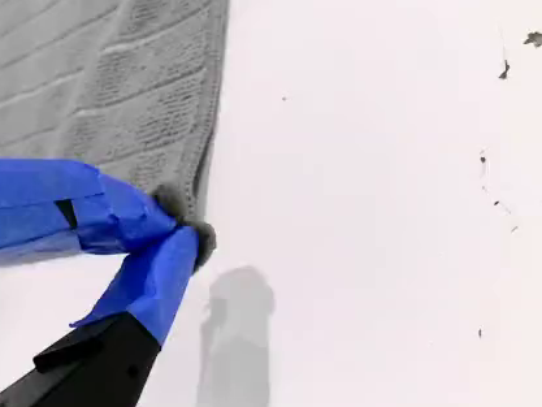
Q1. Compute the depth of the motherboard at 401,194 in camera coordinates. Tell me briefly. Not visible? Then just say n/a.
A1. n/a

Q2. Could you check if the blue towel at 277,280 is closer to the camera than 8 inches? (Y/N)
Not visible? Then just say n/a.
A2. n/a

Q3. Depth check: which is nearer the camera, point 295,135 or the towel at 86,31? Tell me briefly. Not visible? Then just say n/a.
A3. Point 295,135 sits closer.

